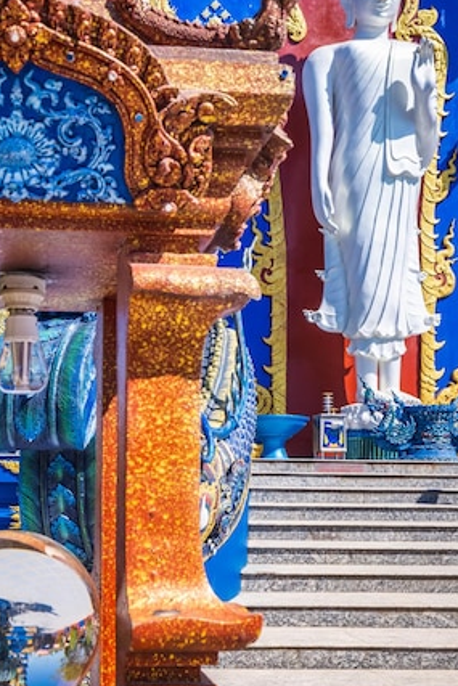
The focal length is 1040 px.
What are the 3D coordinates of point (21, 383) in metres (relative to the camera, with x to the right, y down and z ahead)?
(-0.37, 0.07, 1.84)

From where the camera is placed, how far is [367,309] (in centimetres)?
828

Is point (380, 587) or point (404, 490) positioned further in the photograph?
point (404, 490)

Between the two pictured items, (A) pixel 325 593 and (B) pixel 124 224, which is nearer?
(B) pixel 124 224

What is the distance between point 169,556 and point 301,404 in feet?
24.2

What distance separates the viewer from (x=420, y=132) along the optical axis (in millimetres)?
8600

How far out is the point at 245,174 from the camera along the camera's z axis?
1812 millimetres

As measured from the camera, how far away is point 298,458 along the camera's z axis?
7906mm

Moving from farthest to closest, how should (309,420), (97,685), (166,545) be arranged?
1. (309,420)
2. (97,685)
3. (166,545)

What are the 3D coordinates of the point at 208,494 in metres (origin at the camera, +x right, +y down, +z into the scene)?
(-0.07, 0.48, 3.32)

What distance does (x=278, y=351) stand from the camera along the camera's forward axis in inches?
348

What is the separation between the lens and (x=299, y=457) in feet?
28.5

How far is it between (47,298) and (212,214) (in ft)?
2.03

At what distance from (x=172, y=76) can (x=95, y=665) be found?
107cm

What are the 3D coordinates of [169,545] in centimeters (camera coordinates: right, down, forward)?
(-9, 30, 152)

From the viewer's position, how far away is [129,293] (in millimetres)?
1546

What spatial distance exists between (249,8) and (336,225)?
2.18m

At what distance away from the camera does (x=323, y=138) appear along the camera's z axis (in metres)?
8.51

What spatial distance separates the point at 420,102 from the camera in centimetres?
847

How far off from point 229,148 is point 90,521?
4.12 feet

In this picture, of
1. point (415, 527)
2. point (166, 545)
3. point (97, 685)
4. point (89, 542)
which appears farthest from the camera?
point (415, 527)

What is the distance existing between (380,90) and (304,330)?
2078mm

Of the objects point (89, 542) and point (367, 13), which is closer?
point (89, 542)
